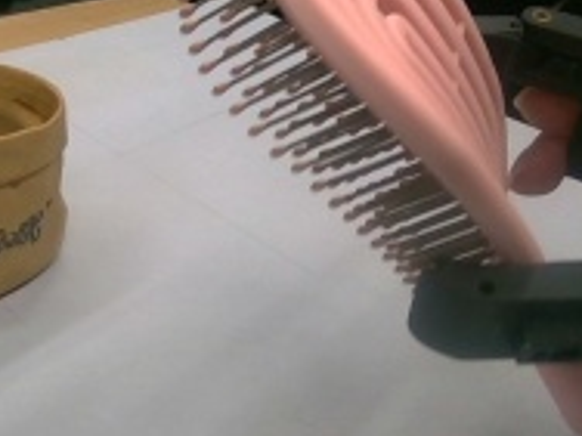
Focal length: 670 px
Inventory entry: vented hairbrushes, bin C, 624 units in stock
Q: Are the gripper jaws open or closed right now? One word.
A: Unsure
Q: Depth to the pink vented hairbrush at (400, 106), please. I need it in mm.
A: It's roughly 113 millimetres from the lens.
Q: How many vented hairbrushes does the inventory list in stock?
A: The inventory lists 624 units in stock.
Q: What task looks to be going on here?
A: A pink hairbrush is being handled with the gripper above a white surface.
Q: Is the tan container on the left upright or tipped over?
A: The tan container is standing upright.
